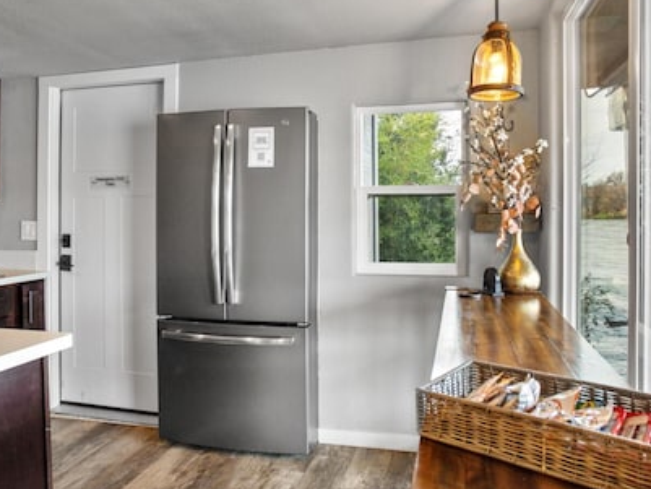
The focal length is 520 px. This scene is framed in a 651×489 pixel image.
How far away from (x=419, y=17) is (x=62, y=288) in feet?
9.64

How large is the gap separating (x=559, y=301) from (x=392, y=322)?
3.06 feet

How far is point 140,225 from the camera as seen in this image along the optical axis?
3.49 m

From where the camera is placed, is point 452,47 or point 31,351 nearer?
point 31,351

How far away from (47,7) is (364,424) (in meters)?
2.70

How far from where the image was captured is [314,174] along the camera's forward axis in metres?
2.97

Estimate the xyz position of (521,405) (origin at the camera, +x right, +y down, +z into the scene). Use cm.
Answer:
(32, 26, 84)

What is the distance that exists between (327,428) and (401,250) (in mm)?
1123

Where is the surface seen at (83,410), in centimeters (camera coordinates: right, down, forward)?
(-164, 112, 365)

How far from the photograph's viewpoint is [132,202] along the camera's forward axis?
3.49 meters

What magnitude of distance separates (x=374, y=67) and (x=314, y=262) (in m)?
1.18

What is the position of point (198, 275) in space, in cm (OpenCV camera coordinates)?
(-70, 17, 291)

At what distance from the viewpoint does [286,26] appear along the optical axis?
2.67 meters

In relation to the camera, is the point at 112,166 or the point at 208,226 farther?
the point at 112,166

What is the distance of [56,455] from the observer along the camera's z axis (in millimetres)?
3007

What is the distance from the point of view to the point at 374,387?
9.95ft

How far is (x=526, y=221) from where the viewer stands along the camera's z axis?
267 centimetres

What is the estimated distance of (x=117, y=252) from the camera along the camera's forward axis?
3539mm

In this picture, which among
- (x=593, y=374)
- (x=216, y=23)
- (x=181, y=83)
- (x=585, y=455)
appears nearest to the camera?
(x=585, y=455)

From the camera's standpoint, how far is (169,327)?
9.85 feet

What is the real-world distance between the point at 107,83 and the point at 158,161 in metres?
0.93

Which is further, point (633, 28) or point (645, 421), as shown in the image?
point (633, 28)

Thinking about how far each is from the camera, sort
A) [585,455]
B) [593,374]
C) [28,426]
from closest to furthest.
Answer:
1. [585,455]
2. [593,374]
3. [28,426]
